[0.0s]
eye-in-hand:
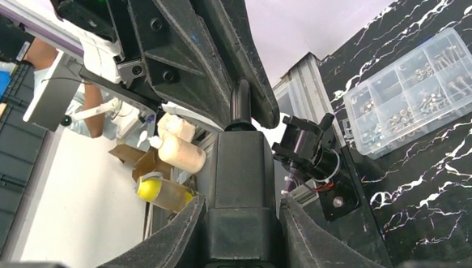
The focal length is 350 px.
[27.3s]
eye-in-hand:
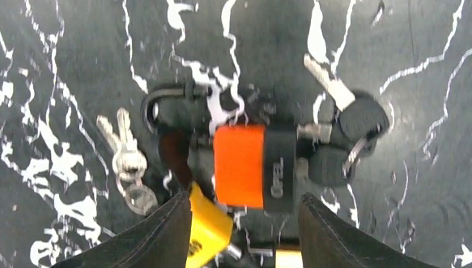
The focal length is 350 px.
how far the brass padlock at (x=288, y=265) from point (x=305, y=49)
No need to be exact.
12 centimeters.

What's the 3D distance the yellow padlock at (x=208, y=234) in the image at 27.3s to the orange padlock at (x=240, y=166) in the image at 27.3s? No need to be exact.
4 centimeters.

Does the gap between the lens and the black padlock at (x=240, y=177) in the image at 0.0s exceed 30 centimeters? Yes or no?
No.

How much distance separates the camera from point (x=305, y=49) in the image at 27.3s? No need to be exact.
17 centimeters.

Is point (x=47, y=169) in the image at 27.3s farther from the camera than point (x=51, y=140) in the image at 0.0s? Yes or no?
No.

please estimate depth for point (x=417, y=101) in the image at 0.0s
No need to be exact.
53 centimeters.

